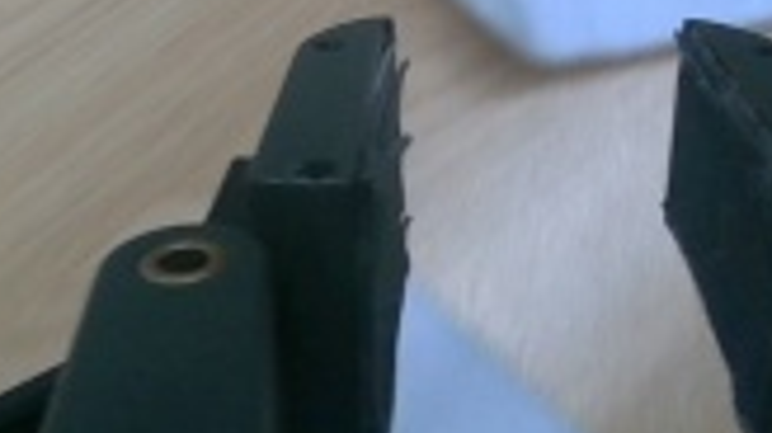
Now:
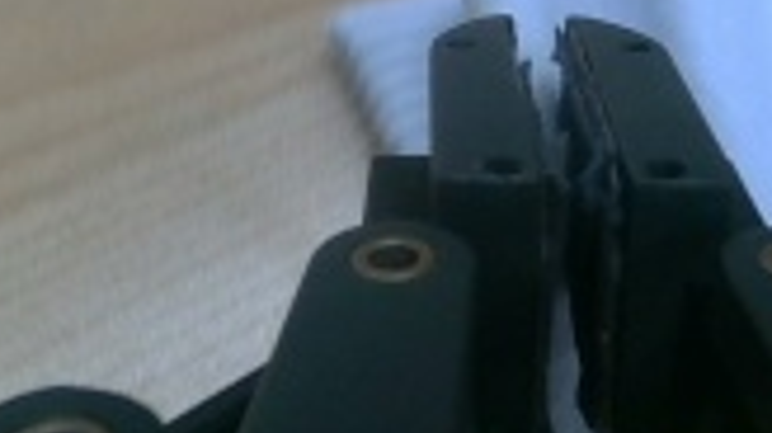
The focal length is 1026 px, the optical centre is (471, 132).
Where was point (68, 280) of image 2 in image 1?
out of view
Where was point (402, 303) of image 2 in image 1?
on the gripper
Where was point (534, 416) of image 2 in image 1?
on the gripper
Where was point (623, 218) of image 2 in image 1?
on the gripper
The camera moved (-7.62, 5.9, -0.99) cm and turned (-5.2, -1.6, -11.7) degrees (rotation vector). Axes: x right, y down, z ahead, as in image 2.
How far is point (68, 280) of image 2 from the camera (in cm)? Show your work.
In image 1: out of view, so can't triangulate
Estimated depth ≈ 13.3 cm
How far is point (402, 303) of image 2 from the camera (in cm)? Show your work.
In image 1: it moves with the camera, so can't triangulate
Estimated depth ≈ 7.2 cm
